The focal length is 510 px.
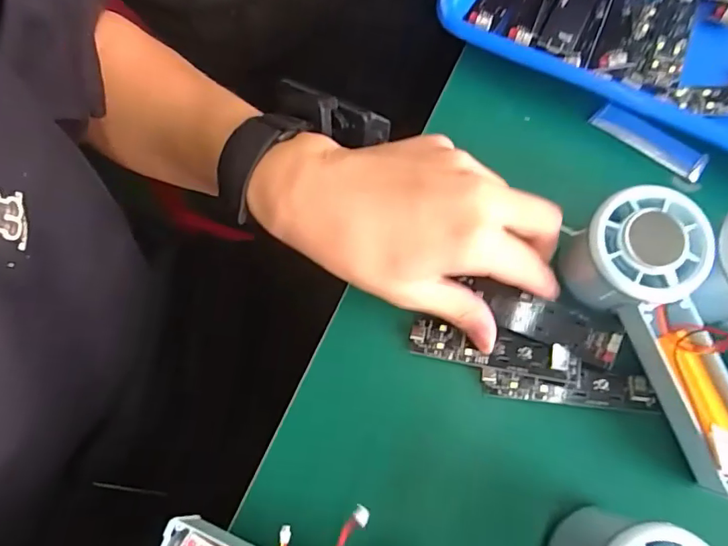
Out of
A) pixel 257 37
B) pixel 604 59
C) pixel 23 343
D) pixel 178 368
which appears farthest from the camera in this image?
pixel 257 37

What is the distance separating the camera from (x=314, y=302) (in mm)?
417

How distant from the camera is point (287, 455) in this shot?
11.50 inches

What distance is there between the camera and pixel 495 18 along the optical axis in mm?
356

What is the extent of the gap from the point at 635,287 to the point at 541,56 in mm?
167

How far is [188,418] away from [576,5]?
41.0 centimetres

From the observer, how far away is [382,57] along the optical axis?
469 millimetres

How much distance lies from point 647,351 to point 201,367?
0.313 meters

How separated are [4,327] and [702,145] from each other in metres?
0.405

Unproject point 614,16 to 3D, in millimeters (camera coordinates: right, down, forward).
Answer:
(170, -174, 344)

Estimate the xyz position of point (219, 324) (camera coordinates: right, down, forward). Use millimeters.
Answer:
(-117, 42, 413)

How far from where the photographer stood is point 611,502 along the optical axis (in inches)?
10.39

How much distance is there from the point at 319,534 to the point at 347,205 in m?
0.172

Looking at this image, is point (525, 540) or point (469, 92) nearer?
point (525, 540)

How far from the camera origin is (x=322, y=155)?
250mm

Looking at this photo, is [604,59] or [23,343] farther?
[604,59]

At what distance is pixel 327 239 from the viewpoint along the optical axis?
0.243m

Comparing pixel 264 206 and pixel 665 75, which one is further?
pixel 665 75

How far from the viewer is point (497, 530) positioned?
0.862 feet

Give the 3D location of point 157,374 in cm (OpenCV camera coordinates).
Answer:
(-16.0, 7.9, 39.7)

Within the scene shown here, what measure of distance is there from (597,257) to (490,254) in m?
0.055

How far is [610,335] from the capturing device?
27.6 cm

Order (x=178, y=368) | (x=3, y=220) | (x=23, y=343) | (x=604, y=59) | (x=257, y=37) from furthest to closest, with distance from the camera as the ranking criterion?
(x=257, y=37), (x=178, y=368), (x=604, y=59), (x=23, y=343), (x=3, y=220)
